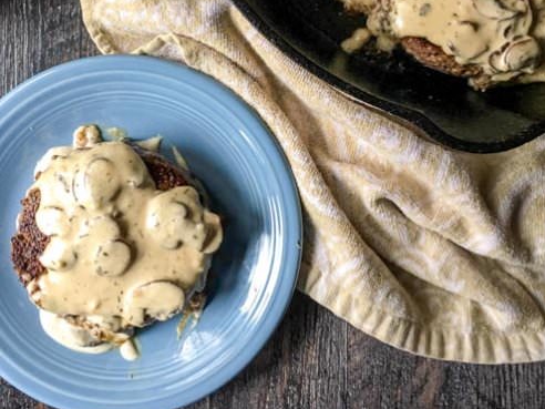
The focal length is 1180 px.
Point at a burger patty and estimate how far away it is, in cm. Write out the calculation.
Location: (40, 241)
Opposite edges: (11, 252), (171, 163)
Size in the image = sqrt((171 - 11)^2 + (252 - 163)^2) = 183 px
Actual size ≈ 10.0 cm
Depth = focal length * actual size / size in the image = 1180 * 10.0 / 183 = 64.5 cm
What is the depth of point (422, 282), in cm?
69.2
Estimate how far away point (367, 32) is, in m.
0.66
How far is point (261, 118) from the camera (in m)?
0.67
